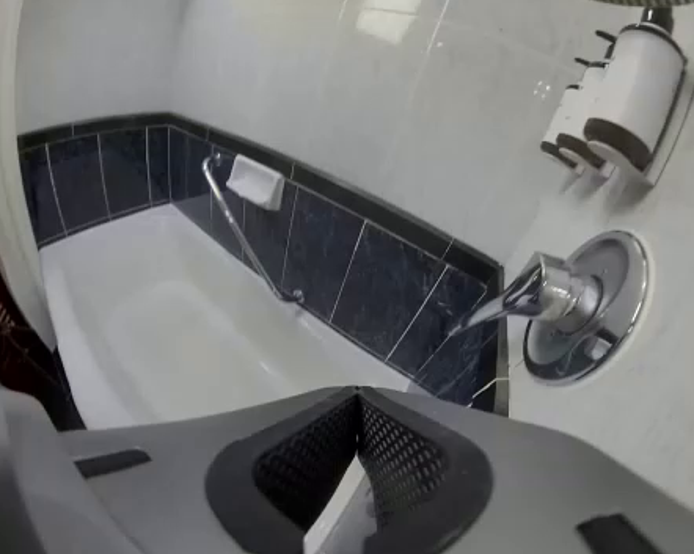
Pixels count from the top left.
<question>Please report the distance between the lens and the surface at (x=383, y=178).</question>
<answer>19.8 in.</answer>
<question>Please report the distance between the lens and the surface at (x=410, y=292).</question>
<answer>23.7 in.</answer>
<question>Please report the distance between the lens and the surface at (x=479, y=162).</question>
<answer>15.2 in.</answer>
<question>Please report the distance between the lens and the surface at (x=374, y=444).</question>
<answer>3.4 in.</answer>
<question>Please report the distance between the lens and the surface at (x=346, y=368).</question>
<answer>29.5 in.</answer>
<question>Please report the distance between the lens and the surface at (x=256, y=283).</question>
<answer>36.0 in.</answer>
